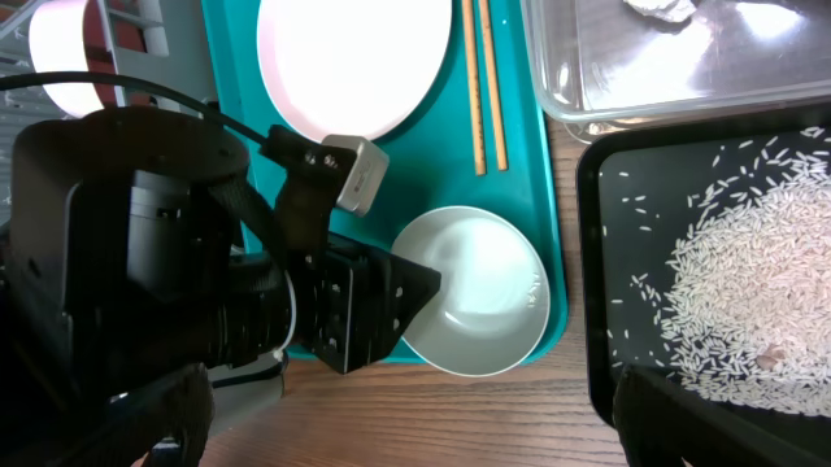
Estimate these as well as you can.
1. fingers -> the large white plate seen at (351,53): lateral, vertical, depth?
Head 5.3 cm to the left, 6.1 cm up and 31.3 cm forward.
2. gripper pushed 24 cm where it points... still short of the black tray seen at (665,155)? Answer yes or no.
no
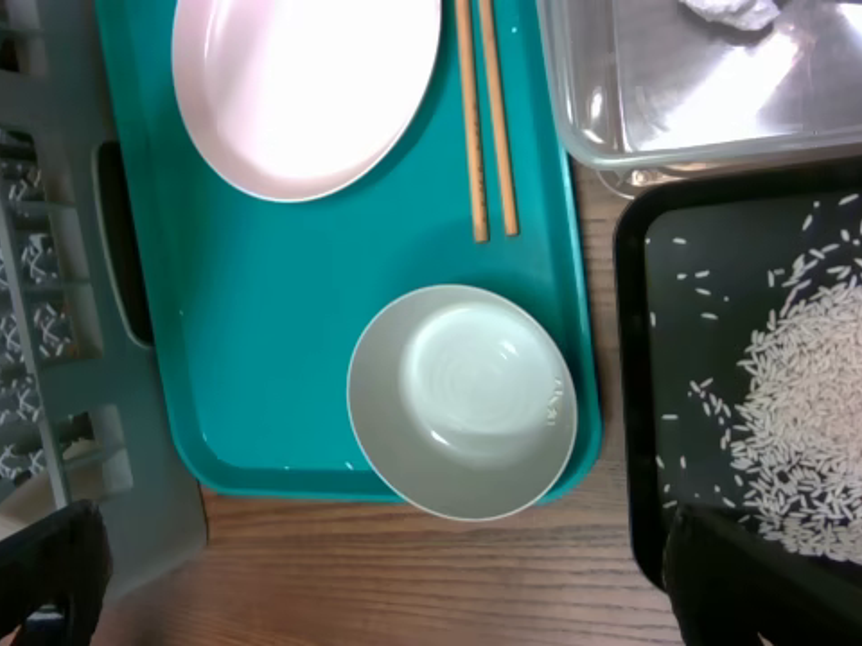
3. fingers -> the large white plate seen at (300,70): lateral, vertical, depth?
Head 5.4 cm to the left, 6.3 cm up and 31.6 cm forward.
